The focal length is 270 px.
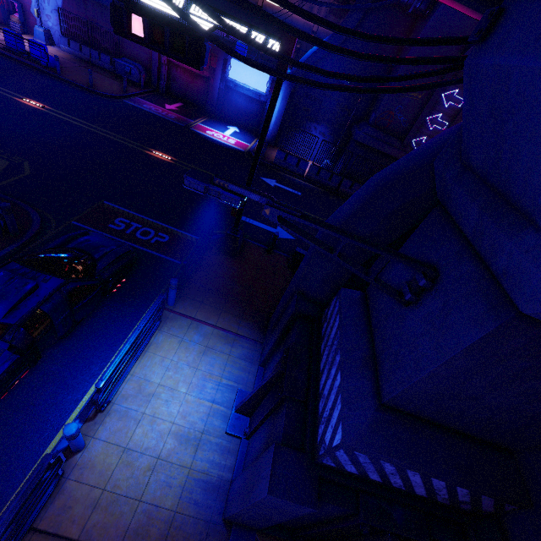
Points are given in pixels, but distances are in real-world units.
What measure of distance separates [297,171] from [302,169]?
33 cm

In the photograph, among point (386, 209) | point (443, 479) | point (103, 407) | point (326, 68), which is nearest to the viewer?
point (443, 479)

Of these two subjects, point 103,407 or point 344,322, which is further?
point 103,407

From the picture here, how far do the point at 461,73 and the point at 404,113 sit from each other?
335cm

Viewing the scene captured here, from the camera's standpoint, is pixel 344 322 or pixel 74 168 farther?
pixel 74 168

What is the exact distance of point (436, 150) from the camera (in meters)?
4.66

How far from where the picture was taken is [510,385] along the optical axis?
2.78 m

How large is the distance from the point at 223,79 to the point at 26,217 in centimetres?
2001

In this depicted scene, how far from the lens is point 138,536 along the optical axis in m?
4.81

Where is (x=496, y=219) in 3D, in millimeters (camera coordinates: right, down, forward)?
(2044, -462, 2445)

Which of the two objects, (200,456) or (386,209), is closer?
(386,209)

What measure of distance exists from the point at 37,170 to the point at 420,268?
14558 millimetres

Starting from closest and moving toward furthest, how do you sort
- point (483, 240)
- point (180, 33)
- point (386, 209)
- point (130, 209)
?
1. point (483, 240)
2. point (386, 209)
3. point (180, 33)
4. point (130, 209)

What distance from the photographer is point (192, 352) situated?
24.9 ft

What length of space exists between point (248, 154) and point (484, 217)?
19.9m

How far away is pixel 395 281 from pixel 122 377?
6376 mm

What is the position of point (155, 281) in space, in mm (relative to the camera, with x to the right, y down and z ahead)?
(-3870, 386, 9141)

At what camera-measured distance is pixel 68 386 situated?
6219 mm

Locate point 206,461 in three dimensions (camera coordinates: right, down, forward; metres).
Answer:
(-1.39, 4.18, 5.90)

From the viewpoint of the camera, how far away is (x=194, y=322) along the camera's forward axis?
326 inches

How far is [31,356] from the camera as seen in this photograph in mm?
5566

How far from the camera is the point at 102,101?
60.7 ft

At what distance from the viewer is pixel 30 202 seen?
32.2 feet
